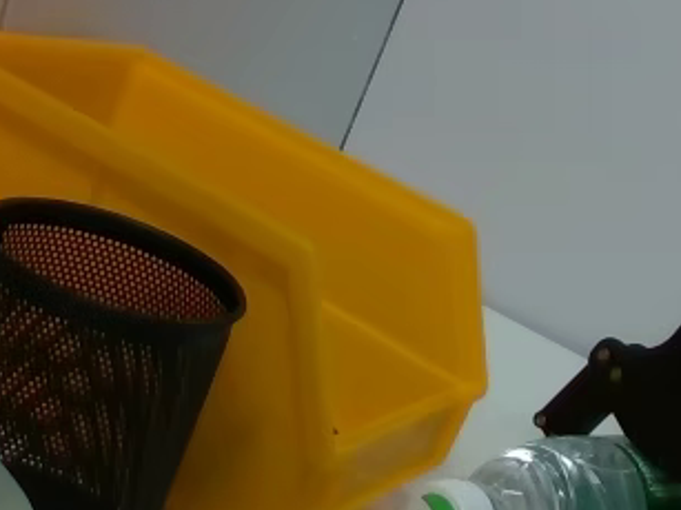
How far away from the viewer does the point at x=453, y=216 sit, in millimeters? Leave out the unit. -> 554
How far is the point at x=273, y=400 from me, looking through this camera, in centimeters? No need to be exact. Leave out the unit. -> 45
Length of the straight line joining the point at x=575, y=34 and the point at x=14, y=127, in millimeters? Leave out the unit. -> 475
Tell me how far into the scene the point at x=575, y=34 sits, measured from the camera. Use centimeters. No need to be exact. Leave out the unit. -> 87
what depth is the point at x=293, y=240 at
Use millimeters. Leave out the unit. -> 432
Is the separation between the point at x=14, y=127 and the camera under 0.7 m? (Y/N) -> Y.
